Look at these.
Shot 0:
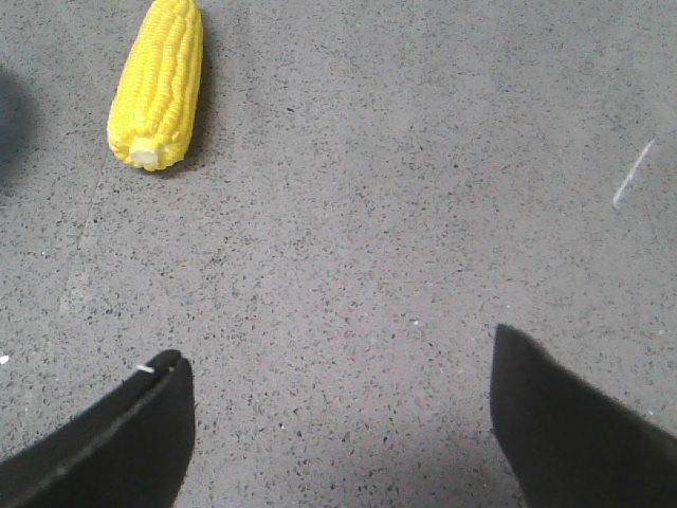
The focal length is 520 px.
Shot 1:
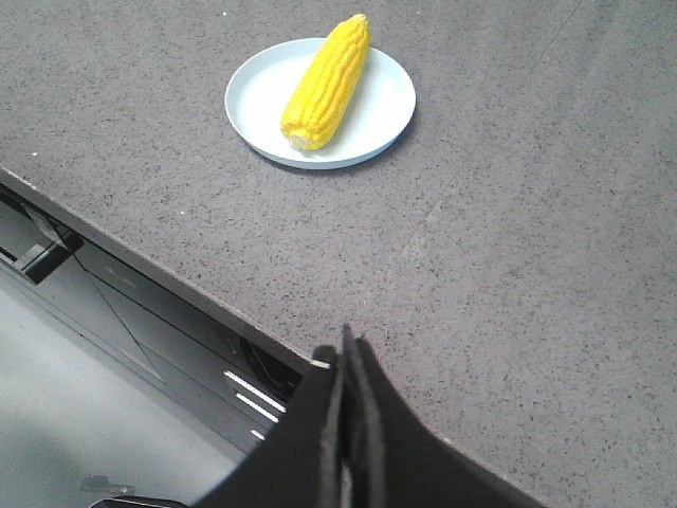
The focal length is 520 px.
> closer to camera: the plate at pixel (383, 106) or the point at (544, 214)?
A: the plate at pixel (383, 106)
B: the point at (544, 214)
B
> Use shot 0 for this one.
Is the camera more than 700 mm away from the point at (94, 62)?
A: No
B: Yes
A
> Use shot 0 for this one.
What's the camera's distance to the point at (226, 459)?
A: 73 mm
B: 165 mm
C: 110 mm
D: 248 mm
D
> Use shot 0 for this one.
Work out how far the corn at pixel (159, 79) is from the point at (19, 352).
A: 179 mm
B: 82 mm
A
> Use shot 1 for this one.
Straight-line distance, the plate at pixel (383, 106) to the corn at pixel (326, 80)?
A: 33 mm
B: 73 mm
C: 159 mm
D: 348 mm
B
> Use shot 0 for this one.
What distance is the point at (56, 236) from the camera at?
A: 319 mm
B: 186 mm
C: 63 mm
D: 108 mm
A
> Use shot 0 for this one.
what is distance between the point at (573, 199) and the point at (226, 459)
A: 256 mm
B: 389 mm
A
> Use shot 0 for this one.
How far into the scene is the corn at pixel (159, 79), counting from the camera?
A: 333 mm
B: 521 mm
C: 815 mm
A
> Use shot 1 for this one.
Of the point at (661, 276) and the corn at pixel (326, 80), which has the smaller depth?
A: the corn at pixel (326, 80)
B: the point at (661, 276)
B
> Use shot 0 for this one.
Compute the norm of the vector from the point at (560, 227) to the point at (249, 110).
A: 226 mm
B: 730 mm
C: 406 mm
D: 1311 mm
A
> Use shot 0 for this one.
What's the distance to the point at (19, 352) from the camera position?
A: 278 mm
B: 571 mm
A
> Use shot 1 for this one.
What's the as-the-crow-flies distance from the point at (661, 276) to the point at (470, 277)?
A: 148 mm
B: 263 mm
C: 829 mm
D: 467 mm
A
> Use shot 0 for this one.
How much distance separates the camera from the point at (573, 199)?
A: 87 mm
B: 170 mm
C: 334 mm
C
